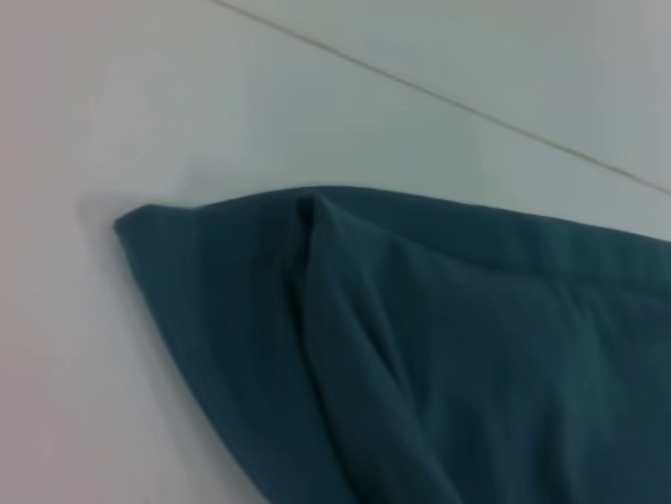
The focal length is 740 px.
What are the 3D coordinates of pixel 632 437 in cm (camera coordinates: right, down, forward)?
(11.5, 7.2, 29.1)

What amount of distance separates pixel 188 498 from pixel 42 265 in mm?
72

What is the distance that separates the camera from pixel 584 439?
275 mm

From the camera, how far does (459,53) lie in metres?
0.347

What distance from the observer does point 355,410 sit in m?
0.224

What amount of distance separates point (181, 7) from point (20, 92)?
73 mm

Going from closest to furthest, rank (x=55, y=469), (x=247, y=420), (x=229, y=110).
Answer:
(x=55, y=469), (x=247, y=420), (x=229, y=110)

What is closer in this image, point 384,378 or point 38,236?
point 38,236

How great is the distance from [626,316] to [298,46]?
0.590 ft

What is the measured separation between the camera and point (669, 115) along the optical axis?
43.2cm

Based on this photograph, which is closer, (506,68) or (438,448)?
(438,448)

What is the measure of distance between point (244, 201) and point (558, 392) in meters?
0.137

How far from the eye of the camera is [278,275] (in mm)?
234

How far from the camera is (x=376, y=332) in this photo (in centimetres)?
24.4

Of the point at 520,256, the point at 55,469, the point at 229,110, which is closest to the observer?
the point at 55,469

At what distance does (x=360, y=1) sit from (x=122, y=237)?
0.168 m

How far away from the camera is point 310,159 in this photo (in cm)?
26.6

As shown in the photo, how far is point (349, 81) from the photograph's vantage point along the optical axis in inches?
11.68

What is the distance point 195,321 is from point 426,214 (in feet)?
0.359

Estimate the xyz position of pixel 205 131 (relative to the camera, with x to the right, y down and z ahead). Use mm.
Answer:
(-43, -40, 246)

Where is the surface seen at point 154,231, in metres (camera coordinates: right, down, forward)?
(-0.053, -0.006, 0.219)

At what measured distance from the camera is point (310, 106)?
278mm
